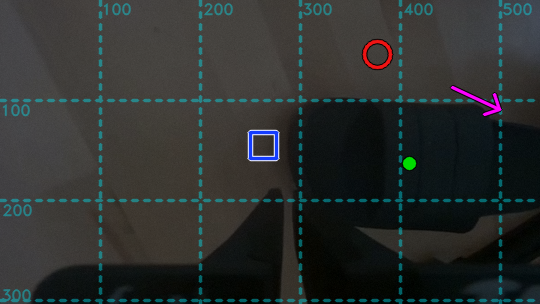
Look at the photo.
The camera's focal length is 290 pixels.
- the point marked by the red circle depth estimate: 0.231 m.
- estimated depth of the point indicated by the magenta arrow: 0.258 m.
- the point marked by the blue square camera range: 0.215 m.
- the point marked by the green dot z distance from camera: 0.180 m.
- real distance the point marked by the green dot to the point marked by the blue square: 0.099 m.
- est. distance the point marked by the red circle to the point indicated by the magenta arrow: 0.129 m.
